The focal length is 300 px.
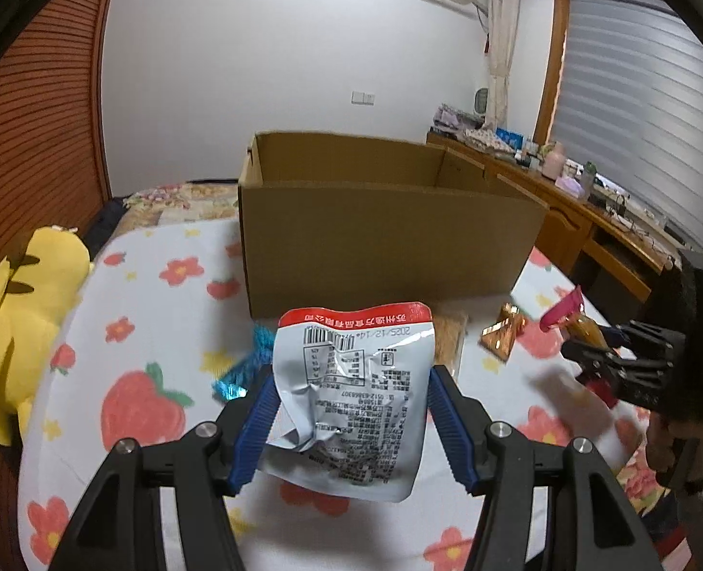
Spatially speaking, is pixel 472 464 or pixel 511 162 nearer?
pixel 472 464

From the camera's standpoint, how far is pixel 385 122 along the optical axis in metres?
2.002

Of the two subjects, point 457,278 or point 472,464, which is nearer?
point 472,464

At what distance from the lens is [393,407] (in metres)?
0.099

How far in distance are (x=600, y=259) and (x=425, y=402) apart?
1416 mm

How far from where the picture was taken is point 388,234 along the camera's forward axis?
9.04 inches

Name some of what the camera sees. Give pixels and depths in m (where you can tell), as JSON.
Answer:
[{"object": "red top band", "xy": [357, 318]}, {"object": "flowered tablecloth", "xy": [132, 312], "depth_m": 0.232}, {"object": "gold wrapper", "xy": [502, 334], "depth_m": 0.260}, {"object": "open cardboard box", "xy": [383, 235], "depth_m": 0.228}, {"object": "yellow plush toy", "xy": [18, 323]}]

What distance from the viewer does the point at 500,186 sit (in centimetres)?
33.1

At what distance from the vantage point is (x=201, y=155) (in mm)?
1729

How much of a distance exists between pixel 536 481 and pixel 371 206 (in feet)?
0.629

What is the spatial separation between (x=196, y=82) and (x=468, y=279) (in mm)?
2055

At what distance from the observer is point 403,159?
42.8 cm

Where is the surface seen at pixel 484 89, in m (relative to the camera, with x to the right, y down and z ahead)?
(1.068, -1.608, 1.845)

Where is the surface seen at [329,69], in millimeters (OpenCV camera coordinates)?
(-155, -1485, 1632)

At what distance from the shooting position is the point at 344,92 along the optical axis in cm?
177.8

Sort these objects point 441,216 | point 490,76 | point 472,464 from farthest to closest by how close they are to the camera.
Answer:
point 490,76, point 441,216, point 472,464

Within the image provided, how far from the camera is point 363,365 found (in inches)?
4.09

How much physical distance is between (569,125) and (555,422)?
2.063m
